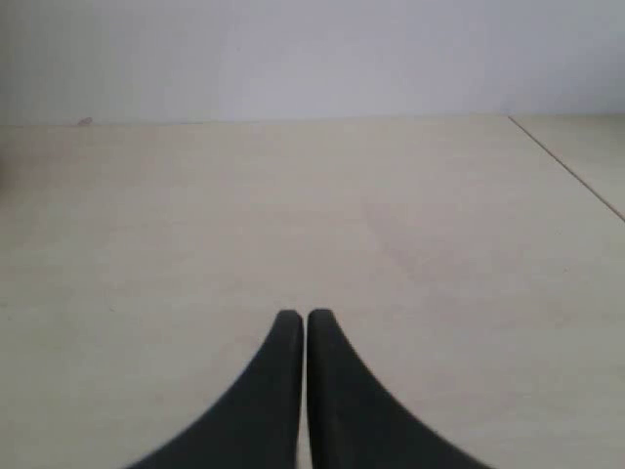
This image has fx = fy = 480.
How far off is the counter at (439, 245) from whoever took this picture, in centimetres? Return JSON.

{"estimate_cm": 44.3}

